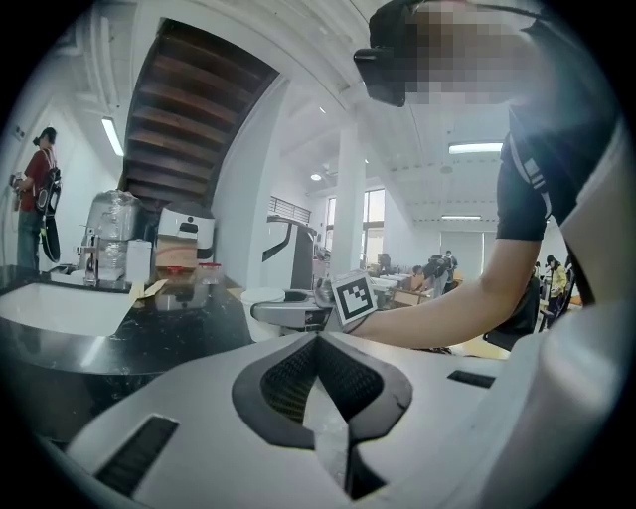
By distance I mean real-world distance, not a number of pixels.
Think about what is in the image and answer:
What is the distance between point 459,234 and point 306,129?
6.590m

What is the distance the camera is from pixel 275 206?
663.7 cm

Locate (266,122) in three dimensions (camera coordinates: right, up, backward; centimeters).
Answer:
(-45.3, 114.3, -97.9)

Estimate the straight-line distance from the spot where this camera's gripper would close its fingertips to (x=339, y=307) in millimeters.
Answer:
110

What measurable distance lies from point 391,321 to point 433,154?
303.6 cm

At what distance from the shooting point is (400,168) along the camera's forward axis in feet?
8.097

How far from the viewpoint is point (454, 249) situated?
4611 millimetres

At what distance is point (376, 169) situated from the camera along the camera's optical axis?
229.5 centimetres

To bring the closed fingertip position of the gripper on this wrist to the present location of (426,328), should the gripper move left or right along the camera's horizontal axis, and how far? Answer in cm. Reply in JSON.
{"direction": "right", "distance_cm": 16.2}

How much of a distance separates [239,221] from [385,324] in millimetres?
1143

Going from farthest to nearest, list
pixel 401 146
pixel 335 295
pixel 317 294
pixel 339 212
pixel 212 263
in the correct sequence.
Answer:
pixel 401 146, pixel 339 212, pixel 212 263, pixel 317 294, pixel 335 295

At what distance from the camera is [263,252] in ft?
4.022

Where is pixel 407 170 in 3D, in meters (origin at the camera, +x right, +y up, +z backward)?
(1.704, 1.701, -2.447)

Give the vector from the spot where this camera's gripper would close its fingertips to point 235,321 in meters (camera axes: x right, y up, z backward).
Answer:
(-0.187, -0.081, -0.167)

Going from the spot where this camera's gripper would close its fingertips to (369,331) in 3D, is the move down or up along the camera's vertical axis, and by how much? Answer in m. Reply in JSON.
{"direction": "down", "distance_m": 0.071}

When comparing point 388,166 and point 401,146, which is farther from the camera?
point 388,166

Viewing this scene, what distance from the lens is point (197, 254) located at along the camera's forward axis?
1107 mm

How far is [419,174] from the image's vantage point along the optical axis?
2325 mm

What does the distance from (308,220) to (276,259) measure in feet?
23.161

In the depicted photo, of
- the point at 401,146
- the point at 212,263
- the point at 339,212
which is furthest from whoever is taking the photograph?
the point at 401,146

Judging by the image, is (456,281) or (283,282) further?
(456,281)

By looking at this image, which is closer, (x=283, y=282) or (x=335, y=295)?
(x=335, y=295)

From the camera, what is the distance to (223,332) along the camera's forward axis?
0.225m

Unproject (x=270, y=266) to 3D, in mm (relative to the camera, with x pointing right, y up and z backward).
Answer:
(-428, -81, -1258)

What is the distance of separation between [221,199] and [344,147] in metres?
1.604

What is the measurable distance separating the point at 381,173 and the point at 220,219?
263.0cm

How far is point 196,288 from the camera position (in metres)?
0.448
